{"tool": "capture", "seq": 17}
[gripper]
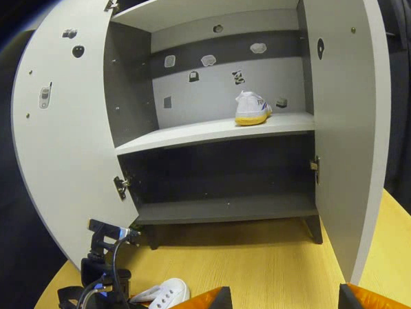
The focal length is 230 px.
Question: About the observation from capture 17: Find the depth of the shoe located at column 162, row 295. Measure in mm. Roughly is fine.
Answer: approximately 361 millimetres

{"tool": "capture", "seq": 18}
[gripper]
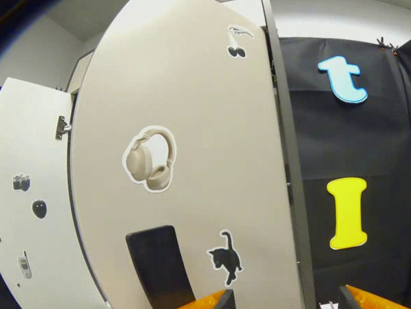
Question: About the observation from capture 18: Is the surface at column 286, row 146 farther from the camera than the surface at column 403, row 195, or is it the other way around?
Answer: the surface at column 403, row 195

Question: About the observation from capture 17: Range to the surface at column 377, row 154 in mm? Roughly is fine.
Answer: approximately 156 millimetres

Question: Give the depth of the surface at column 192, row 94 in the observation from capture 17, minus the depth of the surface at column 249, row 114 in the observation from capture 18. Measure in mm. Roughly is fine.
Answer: 482 millimetres

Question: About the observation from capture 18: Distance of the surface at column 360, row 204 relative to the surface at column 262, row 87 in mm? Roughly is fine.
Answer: approximately 698 millimetres

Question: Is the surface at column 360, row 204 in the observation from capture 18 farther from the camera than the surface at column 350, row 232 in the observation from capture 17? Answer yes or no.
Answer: yes

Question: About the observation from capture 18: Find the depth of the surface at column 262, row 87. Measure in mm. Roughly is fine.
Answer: approximately 302 millimetres

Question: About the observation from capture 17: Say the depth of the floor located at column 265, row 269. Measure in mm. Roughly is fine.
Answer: approximately 426 millimetres

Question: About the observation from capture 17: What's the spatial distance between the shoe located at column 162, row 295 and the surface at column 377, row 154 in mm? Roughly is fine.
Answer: approximately 461 millimetres

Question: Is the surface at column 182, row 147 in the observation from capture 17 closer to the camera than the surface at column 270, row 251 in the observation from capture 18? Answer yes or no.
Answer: no

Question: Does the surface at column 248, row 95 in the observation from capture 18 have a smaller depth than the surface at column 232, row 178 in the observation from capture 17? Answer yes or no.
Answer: yes

